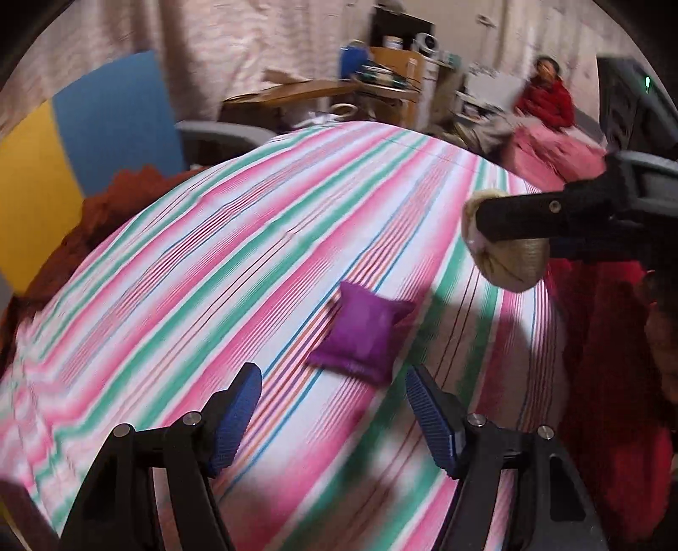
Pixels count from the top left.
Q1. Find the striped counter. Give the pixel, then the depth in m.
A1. 212,254, 0.24 metres

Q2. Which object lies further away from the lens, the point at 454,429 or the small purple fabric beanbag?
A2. the small purple fabric beanbag

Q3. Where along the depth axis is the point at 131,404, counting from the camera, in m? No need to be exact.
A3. 0.14 metres

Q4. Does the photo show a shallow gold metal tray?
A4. no

